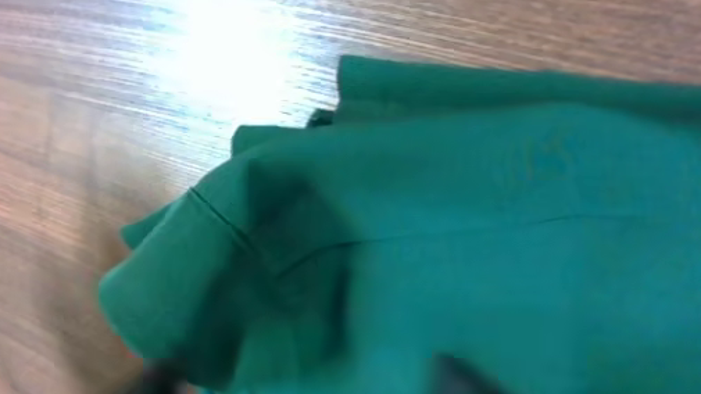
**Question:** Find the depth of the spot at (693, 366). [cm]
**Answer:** ~17.8 centimetres

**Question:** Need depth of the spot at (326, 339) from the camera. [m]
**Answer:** ~0.217 metres

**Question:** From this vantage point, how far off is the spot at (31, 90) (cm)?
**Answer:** ~27.6 centimetres

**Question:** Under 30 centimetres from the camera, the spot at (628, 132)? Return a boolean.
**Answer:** true

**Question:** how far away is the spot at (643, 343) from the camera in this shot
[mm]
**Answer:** ~181 millimetres

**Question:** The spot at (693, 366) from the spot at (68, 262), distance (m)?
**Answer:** ~0.331 metres

